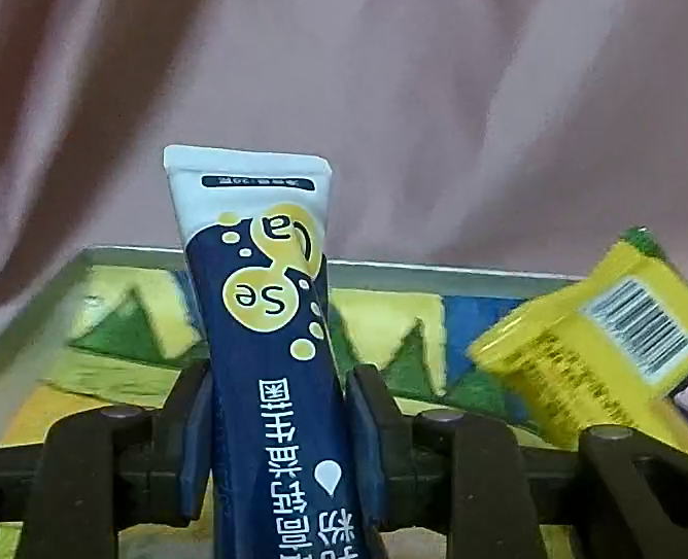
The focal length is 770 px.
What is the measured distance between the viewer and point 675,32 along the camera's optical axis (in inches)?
15.03

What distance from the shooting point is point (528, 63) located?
15.38 inches

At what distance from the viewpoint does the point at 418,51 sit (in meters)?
0.41

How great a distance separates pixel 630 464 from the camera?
0.282 ft

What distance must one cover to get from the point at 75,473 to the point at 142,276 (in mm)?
277

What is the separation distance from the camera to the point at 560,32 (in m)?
0.38

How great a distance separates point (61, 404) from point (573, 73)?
30.0cm

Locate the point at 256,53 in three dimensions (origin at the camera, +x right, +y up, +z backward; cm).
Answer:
(-4.8, 12.7, -41.7)

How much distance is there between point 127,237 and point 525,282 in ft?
0.72

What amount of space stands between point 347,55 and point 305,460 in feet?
1.09

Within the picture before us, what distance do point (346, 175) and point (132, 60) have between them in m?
0.14

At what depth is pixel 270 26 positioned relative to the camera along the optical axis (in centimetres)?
41.3

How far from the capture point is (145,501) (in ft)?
0.32

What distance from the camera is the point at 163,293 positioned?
0.35m

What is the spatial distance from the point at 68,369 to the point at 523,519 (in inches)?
10.57

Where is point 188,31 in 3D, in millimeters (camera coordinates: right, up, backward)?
(-87, 140, -413)

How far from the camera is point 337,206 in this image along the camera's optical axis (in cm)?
43.6

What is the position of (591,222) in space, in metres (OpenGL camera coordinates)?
(0.148, 0.031, -0.443)
